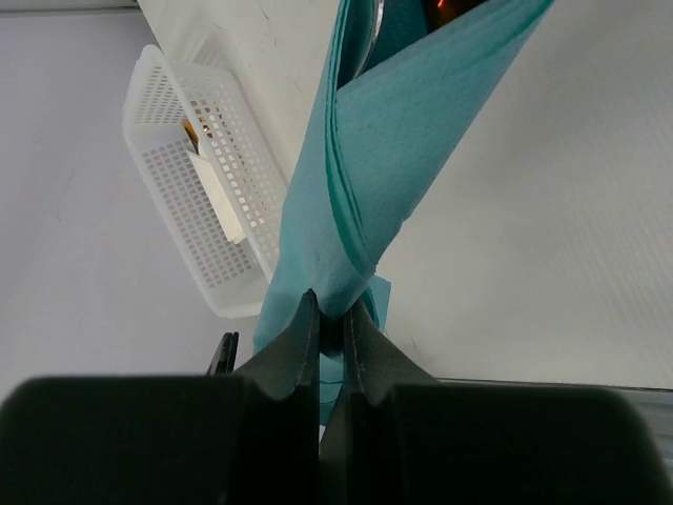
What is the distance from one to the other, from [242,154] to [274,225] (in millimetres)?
99

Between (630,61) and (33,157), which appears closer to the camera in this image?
(630,61)

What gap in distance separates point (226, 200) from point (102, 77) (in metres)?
0.29

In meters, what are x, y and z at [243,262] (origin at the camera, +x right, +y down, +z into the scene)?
(-0.165, 0.008, 0.720)

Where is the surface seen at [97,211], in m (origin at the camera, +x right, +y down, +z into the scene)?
(-0.371, -0.071, 0.627)

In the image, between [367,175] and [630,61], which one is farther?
[630,61]

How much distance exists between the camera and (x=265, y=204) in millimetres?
521

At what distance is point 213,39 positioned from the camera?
556mm

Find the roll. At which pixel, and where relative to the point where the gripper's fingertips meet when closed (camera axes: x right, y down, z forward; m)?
(389,138), offset (0.013, -0.045, -0.055)

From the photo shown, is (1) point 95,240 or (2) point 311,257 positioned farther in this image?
(1) point 95,240

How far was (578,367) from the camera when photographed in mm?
365

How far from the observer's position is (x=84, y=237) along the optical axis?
0.61 m

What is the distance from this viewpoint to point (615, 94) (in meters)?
0.27

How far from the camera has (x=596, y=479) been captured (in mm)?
29

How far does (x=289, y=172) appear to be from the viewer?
1.811 feet

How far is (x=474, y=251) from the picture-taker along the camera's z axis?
0.40 meters

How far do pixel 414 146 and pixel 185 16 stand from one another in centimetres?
63.3

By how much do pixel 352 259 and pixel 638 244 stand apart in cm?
28.0
